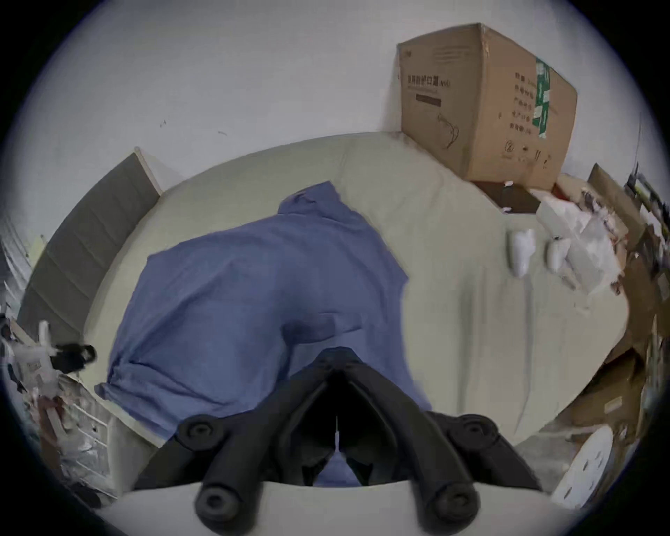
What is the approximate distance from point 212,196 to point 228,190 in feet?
0.209

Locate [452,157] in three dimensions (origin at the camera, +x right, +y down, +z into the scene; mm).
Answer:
(349, -329, 462)

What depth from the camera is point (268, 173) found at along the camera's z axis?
22.71 inches

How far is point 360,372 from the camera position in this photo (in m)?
0.080

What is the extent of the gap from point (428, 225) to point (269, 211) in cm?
33.8

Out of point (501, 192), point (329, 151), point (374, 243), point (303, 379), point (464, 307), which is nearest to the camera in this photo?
point (303, 379)

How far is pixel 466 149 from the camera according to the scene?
391 mm

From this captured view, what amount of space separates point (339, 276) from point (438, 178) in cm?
42.4

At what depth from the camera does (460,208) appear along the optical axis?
1.213ft

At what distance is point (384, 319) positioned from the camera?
23.0 centimetres

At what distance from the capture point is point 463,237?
0.313m

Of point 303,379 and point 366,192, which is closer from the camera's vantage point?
point 303,379

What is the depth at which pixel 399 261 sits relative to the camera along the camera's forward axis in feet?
0.959

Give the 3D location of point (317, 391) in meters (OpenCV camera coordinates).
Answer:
(-0.007, 0.050, 0.071)

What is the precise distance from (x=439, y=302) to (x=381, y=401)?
0.219 meters

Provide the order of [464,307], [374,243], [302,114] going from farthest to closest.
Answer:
[302,114] → [374,243] → [464,307]

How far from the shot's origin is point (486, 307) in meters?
0.226

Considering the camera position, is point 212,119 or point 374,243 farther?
point 212,119

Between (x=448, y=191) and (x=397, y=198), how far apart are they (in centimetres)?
15.2

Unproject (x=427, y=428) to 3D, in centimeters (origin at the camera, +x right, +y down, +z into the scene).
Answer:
(2.9, 5.0, 4.4)

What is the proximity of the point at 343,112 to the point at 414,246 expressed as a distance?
0.843m

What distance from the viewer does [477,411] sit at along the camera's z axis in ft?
0.477

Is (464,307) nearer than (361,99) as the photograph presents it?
Yes
